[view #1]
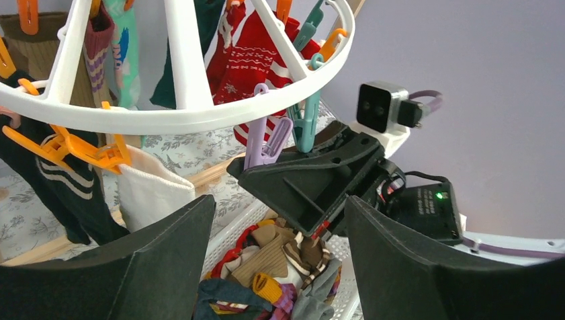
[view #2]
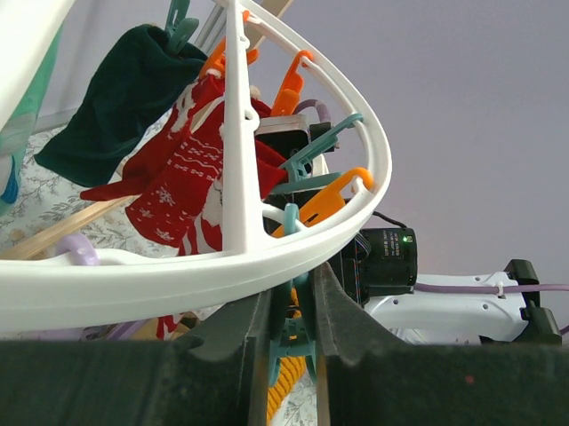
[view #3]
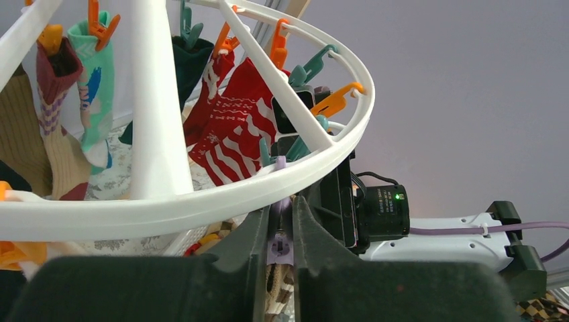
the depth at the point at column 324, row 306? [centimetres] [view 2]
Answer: about 9.4 centimeters
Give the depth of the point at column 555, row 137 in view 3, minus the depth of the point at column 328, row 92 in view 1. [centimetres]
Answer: -38.9 centimeters
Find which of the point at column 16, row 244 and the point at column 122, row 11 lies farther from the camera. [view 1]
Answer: the point at column 16, row 244
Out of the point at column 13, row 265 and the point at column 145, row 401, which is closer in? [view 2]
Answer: the point at column 145, row 401
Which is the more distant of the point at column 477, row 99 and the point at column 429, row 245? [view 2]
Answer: the point at column 429, row 245
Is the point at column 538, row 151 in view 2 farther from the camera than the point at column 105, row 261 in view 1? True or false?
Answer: true
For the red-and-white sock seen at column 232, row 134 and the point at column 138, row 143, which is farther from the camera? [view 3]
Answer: the red-and-white sock seen at column 232, row 134
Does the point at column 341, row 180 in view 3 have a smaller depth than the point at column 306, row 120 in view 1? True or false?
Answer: false
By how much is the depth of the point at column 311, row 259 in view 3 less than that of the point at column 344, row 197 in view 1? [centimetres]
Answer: 17.0 centimeters
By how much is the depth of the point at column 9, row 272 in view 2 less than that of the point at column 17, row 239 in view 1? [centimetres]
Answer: 40.9 centimeters
